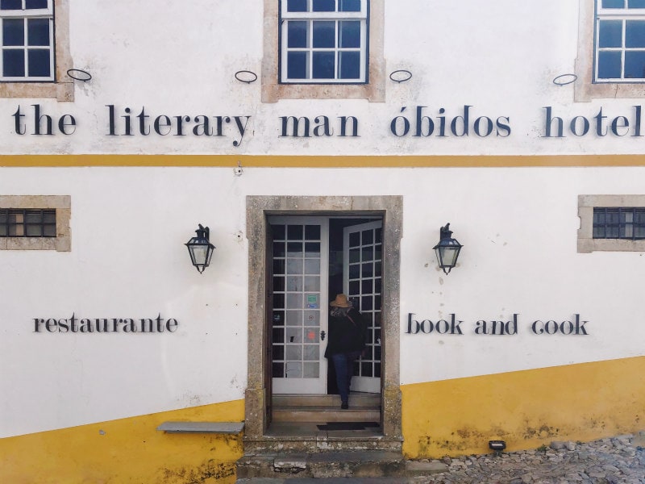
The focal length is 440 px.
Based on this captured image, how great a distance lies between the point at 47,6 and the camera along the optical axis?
4.80 m

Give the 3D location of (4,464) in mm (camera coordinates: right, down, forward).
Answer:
(-3435, 2399, 4746)

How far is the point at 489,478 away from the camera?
4.29m

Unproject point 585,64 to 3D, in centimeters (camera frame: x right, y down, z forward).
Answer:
(278, -188, 464)

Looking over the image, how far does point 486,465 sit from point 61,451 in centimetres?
449

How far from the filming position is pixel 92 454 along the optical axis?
473 centimetres

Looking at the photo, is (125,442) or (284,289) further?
(284,289)

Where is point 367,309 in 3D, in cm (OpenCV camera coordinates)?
(58, 88, 573)

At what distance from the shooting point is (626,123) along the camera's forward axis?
4664 mm

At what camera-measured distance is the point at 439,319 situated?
4691 millimetres

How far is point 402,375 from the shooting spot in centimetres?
471

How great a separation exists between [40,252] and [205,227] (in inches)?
71.0

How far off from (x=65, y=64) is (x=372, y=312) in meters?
4.53

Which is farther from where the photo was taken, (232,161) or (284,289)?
(284,289)

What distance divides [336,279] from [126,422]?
9.74ft

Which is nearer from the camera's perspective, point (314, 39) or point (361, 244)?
point (314, 39)

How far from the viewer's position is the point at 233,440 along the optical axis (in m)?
4.71

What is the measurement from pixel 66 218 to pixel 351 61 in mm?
3531

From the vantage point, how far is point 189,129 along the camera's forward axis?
15.6 feet

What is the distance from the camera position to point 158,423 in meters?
4.73

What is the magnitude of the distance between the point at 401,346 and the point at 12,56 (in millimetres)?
5329
